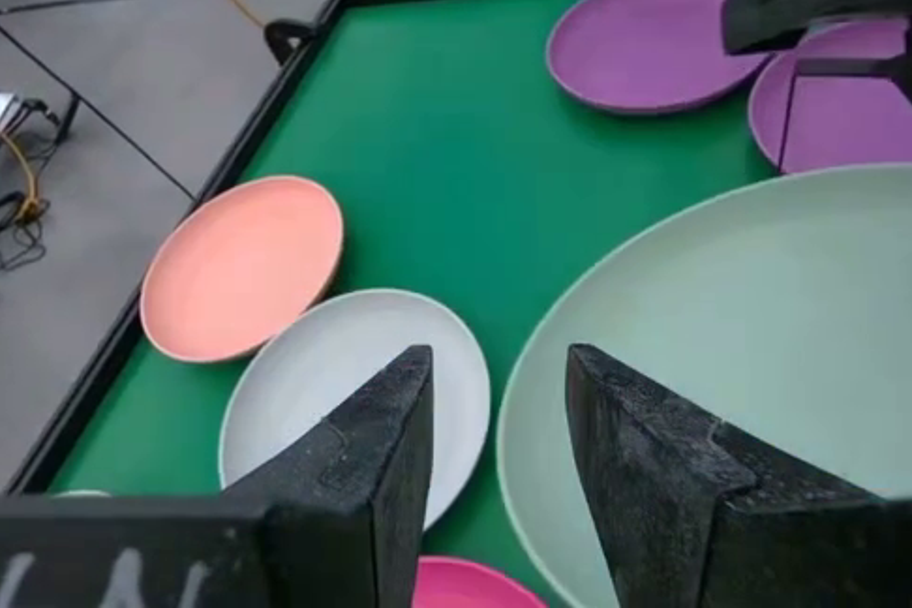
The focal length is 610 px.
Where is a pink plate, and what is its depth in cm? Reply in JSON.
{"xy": [243, 269], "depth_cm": 55.4}
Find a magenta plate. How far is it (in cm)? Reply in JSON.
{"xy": [860, 126], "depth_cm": 44.3}
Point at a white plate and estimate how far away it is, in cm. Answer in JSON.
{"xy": [318, 363], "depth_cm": 45.8}
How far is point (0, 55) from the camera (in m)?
3.414
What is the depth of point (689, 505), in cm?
6.4
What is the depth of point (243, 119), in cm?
230.0
